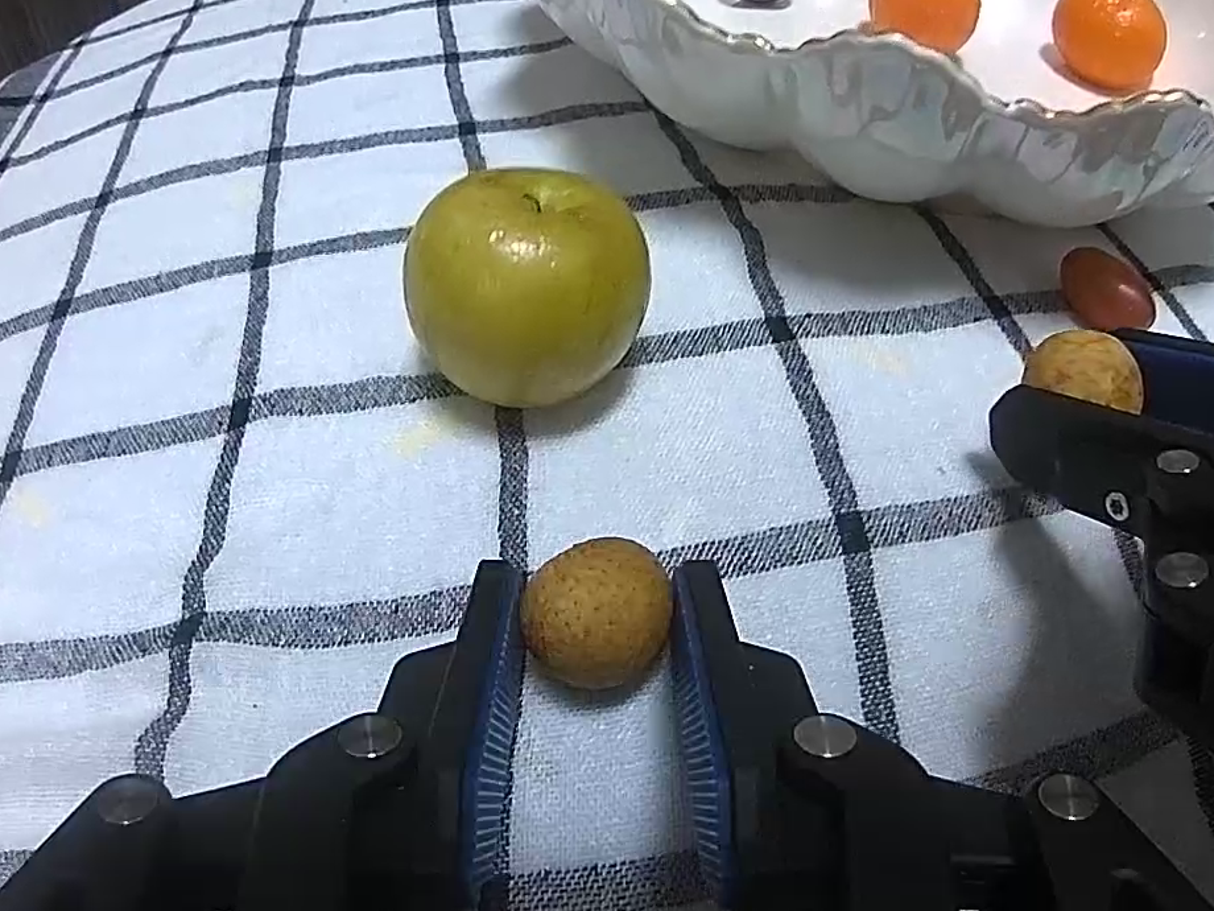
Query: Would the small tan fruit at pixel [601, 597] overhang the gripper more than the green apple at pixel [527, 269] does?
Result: no
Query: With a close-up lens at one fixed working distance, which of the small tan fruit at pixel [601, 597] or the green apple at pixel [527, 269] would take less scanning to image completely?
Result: the small tan fruit
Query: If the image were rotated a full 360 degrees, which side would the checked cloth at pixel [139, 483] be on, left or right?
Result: left
